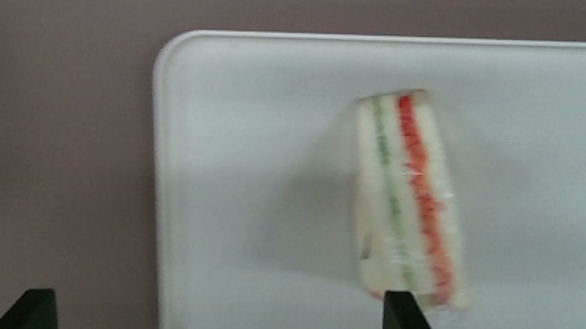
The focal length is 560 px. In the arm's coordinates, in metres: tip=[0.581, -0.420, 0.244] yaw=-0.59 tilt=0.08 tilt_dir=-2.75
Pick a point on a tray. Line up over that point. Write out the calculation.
Tray: pixel (235, 198)
Where the gripper would land: (260, 116)
Offset right in the picture: about -0.020 m
Offset up in the picture: about -0.062 m
Picture right, in the arm's axes = (cos(yaw), sin(yaw)) = (cos(-0.59), sin(-0.59)) = (0.831, -0.556)
Picture up, in the arm's axes = (-sin(yaw), cos(yaw)) = (0.556, 0.831)
Move = offset right * picture right + offset up * picture up = -0.020 * (0.831, -0.556) + (-0.062) * (0.556, 0.831) = (-0.051, -0.040) m
New position = tip + move = (0.581, -0.420) + (-0.051, -0.040) = (0.530, -0.460) m
Length of the move = sqrt((-0.051)^2 + (-0.040)^2) = 0.065 m
Lined up before the move (within 0.02 m)? 0.065 >= 0.02, so no
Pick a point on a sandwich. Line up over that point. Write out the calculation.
Sandwich: pixel (411, 200)
Where the gripper would land: (260, 116)
Offset right in the picture: about 0.094 m
Offset up in the picture: about -0.037 m
Picture right, in the arm's axes = (cos(yaw), sin(yaw)) = (cos(-0.59), sin(-0.59)) = (0.831, -0.556)
Picture up, in the arm's axes = (-sin(yaw), cos(yaw)) = (0.556, 0.831)
Move = offset right * picture right + offset up * picture up = 0.094 * (0.831, -0.556) + (-0.037) * (0.556, 0.831) = (0.058, -0.083) m
New position = tip + move = (0.581, -0.420) + (0.058, -0.083) = (0.639, -0.503) m
Length of the move = sqrt(0.058^2 + (-0.083)^2) = 0.101 m
Lined up before the move (within 0.02 m)? 0.101 >= 0.02, so no
